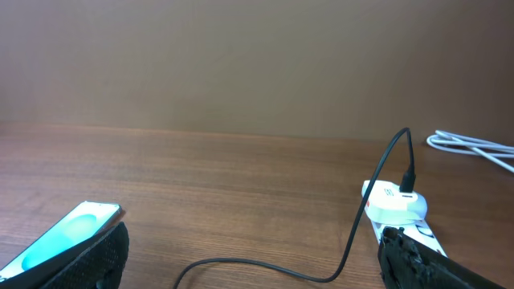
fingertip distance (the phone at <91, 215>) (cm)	36.4
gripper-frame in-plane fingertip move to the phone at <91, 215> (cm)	23.3 to the left, then 17.5 down
